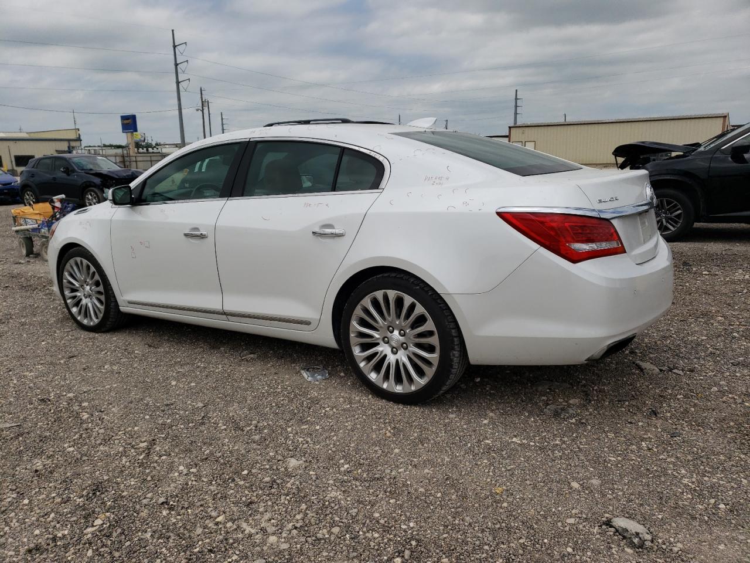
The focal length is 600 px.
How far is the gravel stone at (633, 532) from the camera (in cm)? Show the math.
Edge pixels: (614, 517), (645, 544)
Real size ≈ 15.9 cm
Size in pixels = sqrt((645 - 614)^2 + (544 - 517)^2) = 41 px
Distance from the camera = focal length * real size / size in pixels = 600 * 15.9 / 41 = 232.7 cm
